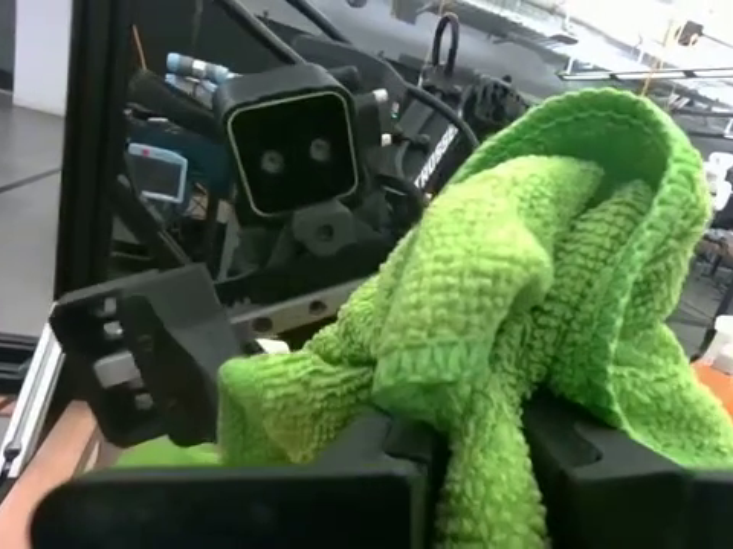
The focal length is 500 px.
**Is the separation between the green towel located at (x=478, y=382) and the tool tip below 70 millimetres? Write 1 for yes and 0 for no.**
1

